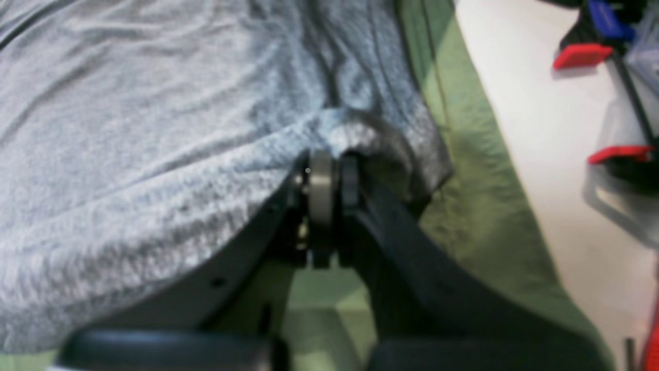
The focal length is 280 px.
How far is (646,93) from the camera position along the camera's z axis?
0.625 feet

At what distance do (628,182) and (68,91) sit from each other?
0.41 meters

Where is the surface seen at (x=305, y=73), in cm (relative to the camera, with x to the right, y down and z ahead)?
(-2.0, -8.6, 21.5)

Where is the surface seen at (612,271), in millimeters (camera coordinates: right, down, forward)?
(160, 49, 158)

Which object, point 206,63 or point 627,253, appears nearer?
point 627,253

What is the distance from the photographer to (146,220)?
0.18 m

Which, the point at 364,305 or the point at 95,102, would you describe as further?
the point at 95,102

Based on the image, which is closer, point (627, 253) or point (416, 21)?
point (627, 253)

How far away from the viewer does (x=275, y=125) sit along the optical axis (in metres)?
0.20

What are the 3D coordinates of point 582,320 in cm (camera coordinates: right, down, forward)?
(13.7, 7.3, 15.1)

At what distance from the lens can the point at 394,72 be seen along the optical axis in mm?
210

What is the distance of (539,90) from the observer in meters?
0.20

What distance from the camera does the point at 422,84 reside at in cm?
20.6

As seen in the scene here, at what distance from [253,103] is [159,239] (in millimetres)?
112

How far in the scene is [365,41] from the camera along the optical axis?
22.0 cm

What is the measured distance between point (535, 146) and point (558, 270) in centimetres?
7.9

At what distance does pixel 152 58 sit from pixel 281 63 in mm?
108

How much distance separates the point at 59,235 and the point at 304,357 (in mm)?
178

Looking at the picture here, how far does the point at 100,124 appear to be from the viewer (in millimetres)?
215

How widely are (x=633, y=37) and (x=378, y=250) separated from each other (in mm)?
274

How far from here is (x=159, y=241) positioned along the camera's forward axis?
0.557ft
